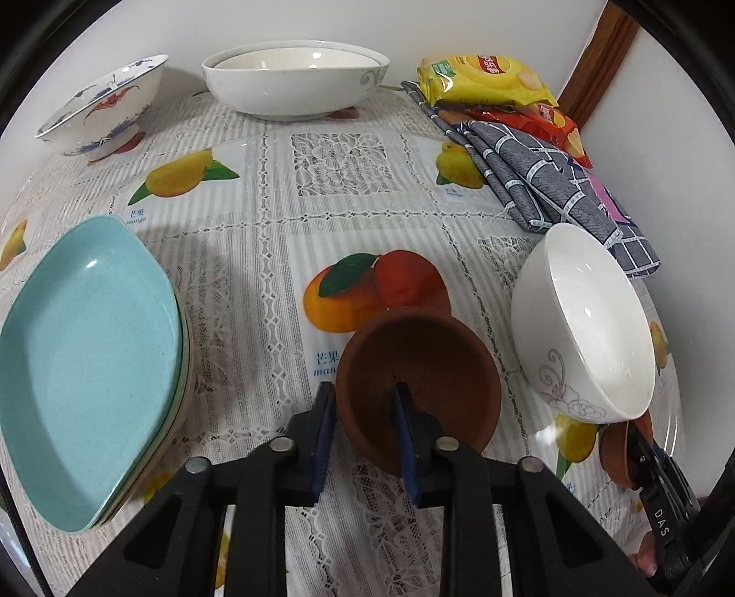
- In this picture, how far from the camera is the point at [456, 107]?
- about 278 mm
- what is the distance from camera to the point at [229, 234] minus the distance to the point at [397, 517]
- about 44 mm
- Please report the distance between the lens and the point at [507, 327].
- about 162 mm
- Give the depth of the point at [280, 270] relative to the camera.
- about 147 mm
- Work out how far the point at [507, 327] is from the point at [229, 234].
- about 180 mm
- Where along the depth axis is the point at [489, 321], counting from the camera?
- about 161 mm
